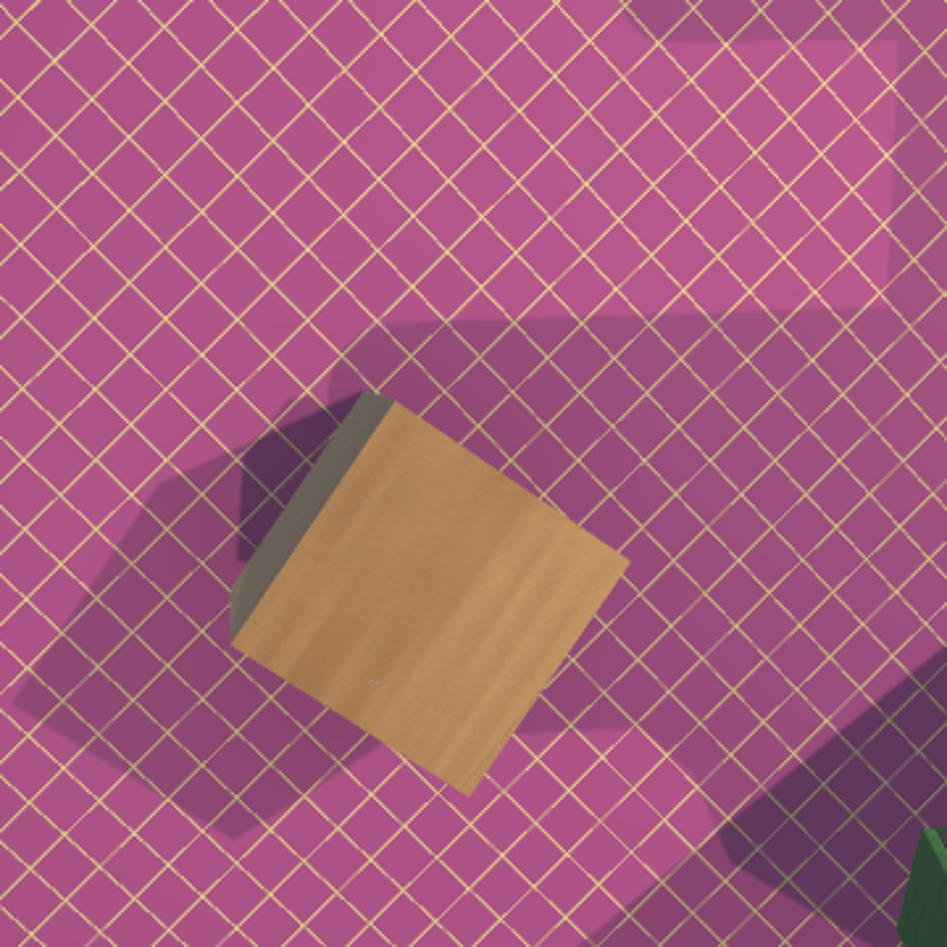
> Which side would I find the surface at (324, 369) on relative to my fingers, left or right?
Left.
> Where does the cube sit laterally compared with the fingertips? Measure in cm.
0.7 cm right.
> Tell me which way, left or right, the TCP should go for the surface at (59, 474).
Left.
